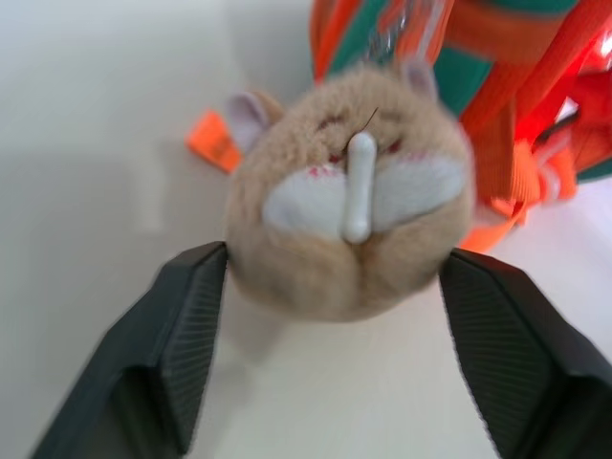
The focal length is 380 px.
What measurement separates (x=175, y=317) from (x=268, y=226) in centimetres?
3.2

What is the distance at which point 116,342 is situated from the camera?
0.061 m

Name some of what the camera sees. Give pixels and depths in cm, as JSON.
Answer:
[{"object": "plush toy", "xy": [348, 215], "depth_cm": 8.9}]

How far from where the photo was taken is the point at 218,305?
0.304 feet

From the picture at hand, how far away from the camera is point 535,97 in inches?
5.55

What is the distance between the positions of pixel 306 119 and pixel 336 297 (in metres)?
0.045

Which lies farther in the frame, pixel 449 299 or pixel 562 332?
pixel 449 299

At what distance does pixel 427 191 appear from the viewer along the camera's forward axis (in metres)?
0.090

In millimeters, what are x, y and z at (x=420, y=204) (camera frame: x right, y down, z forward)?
(27, -6, 90)

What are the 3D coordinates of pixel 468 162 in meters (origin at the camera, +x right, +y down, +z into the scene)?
(0.041, -0.018, 0.096)

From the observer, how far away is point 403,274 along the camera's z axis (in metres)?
0.090

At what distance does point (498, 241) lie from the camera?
24.1 cm

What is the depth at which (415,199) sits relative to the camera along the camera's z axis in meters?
0.090

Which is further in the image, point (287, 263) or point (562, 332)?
point (287, 263)

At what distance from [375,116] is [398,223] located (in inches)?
1.11

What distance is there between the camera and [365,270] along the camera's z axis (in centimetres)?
9.1

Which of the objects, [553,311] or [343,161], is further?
[343,161]

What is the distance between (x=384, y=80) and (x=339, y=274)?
0.053 m
